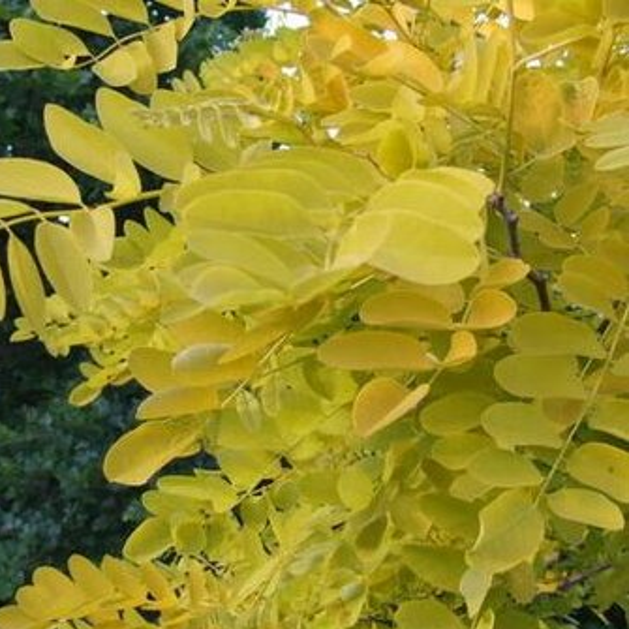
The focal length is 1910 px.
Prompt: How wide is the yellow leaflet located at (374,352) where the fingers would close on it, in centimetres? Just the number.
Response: 1.5

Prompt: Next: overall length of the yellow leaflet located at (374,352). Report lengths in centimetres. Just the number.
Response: 4.4

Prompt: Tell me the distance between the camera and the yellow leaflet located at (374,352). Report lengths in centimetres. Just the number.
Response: 73.6

